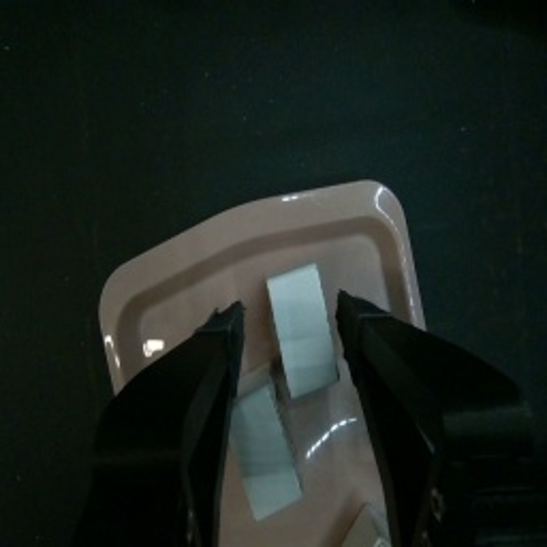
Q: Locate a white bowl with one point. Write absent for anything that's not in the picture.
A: absent
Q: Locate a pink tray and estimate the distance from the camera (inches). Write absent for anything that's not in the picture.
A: [191, 268], 7 inches
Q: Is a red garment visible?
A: No
